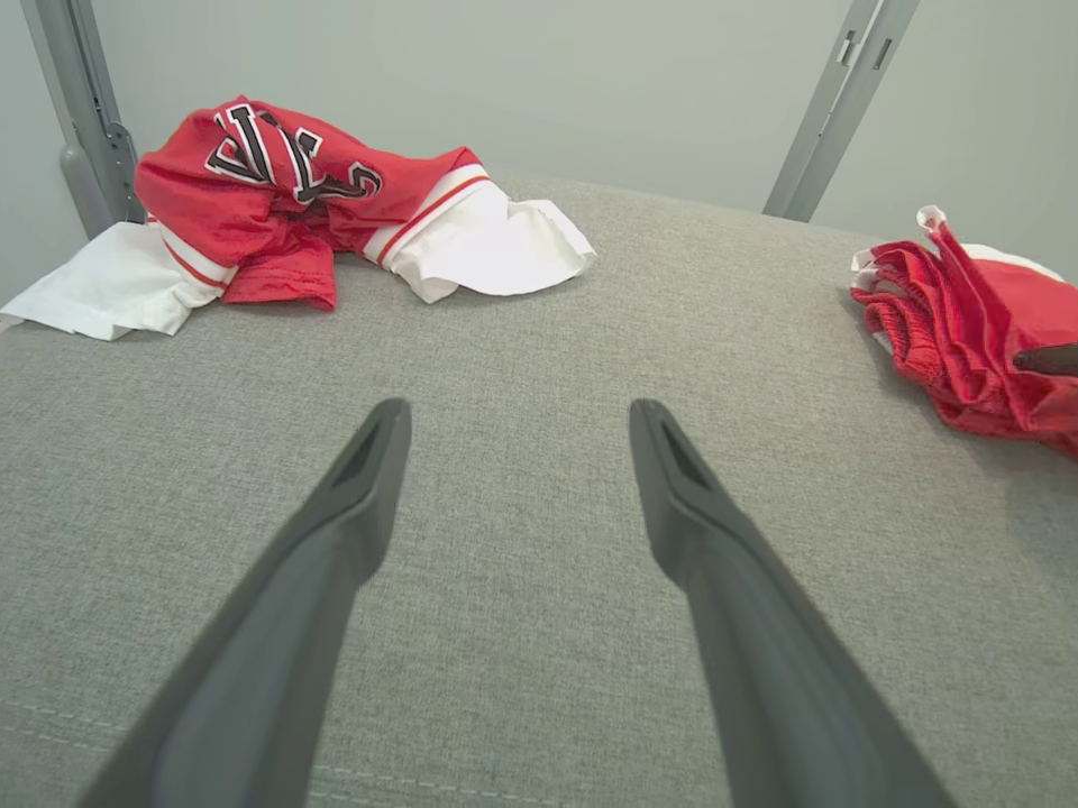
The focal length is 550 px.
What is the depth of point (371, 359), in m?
0.271
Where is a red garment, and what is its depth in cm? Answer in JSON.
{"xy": [264, 186], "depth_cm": 28.5}
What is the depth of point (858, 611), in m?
0.211
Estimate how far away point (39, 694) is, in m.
0.171
